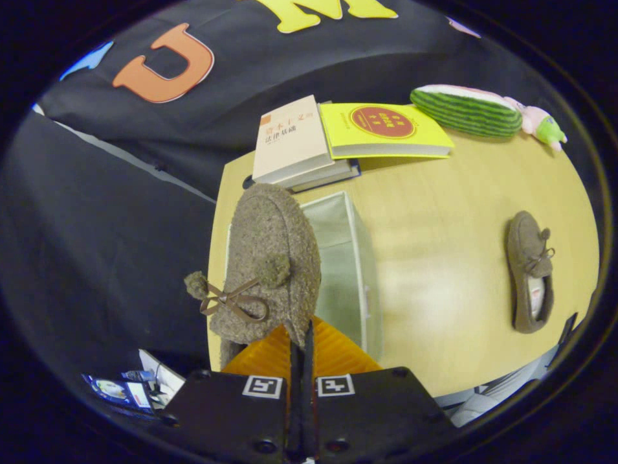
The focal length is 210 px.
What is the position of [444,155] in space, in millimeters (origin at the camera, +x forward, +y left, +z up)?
(370, -301, 197)

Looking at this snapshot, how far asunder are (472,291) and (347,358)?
33.3 centimetres

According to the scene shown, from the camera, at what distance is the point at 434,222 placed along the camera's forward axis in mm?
351

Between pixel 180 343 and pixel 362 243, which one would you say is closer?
pixel 362 243

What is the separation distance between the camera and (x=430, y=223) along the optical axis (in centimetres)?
35.4

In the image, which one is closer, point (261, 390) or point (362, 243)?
point (261, 390)

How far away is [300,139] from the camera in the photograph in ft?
1.365

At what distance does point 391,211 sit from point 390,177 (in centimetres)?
9.2

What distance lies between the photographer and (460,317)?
271 millimetres

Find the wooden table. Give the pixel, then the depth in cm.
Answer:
[448, 271], 31.2 cm

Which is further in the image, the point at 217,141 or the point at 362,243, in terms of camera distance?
the point at 217,141

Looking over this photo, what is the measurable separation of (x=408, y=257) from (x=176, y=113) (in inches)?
32.19

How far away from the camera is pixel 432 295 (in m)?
0.310

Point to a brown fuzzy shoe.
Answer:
[266, 258]

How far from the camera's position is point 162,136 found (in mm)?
575

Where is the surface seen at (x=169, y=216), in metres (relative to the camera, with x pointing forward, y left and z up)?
(0.775, 0.603, 0.086)

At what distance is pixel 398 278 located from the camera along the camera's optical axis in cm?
34.7

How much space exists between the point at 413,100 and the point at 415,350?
0.625 metres

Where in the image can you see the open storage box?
(354, 258)

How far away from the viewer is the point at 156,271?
2.269 ft
